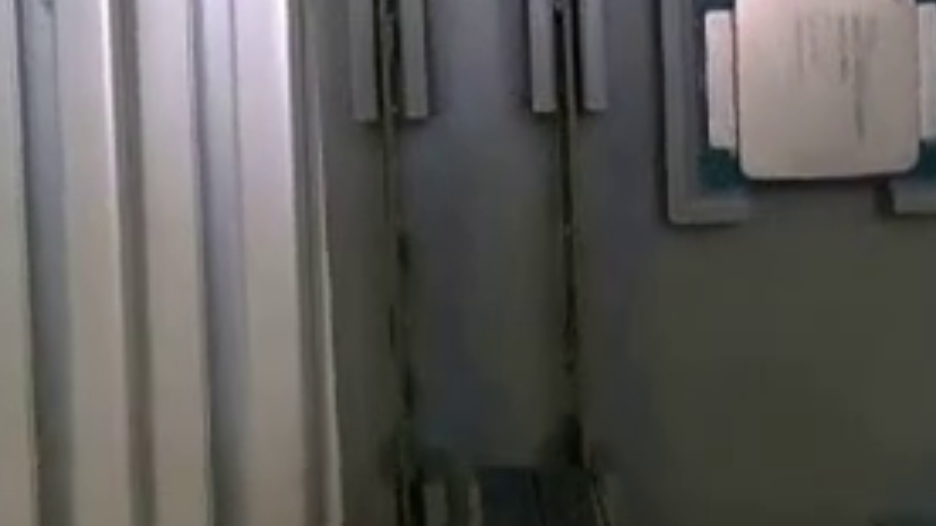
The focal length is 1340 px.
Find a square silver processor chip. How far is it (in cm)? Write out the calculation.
Position in the image: (829, 45)
Opposite edges: (737, 76), (920, 76)
Span in pixels = 920 - 737 = 183 px
True span ≈ 3.8 cm
Distance = focal length × true span / span in pixels = 1340 × 3.8 / 183 = 27.8 cm
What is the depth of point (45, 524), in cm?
30.3
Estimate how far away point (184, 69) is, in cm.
29.9
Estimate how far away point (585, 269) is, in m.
0.292
